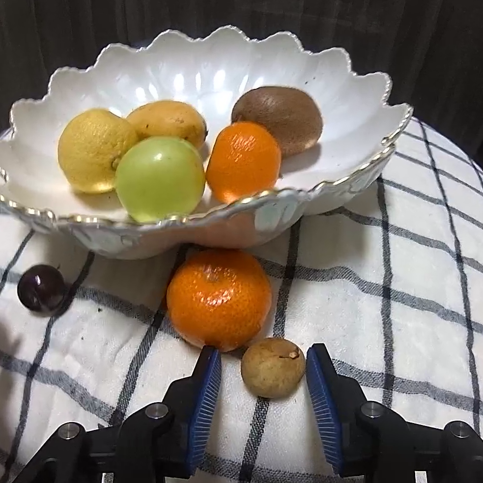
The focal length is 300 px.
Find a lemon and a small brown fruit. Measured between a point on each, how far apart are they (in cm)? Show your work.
Lemon: pixel (92, 149), depth ≈ 13.9 cm
Small brown fruit: pixel (271, 367), depth ≈ 11.4 cm
Difference across the image ≈ 14.4 cm
Depth difference = 13.9 - 11.4 = 2.5 cm
Straight-line distance = sqrt(difference across the image^2 + depth difference^2) = sqrt(14.4^2 + 2.5^2) = 14.6 cm
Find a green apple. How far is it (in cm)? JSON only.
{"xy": [159, 177], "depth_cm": 13.4}
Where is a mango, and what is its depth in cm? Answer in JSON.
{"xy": [170, 119], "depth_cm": 17.2}
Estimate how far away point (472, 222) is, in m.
0.206
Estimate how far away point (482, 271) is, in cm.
17.8
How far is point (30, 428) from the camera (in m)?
0.100
